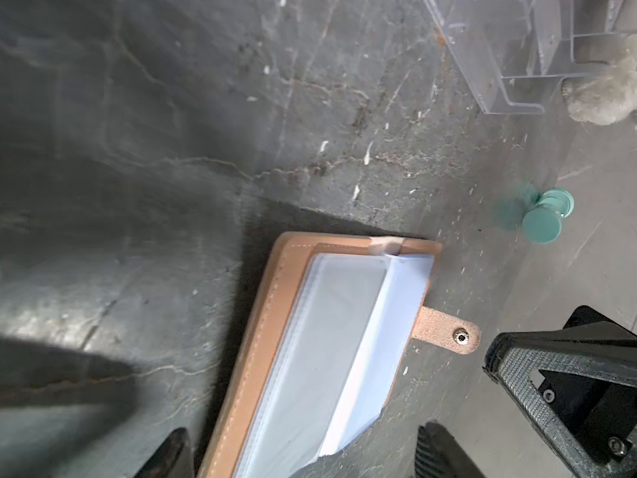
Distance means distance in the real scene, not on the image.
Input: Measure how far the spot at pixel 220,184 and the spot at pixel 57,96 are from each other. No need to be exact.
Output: It's about 4 centimetres.
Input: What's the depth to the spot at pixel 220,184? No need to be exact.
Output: The depth is 9 centimetres.
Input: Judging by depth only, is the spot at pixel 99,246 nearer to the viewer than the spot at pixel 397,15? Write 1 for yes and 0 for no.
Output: 1
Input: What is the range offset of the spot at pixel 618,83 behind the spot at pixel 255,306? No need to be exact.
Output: 21 centimetres behind.
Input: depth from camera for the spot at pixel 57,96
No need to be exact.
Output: Depth: 6 centimetres.
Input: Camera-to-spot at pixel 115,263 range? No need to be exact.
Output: Maybe 8 centimetres.
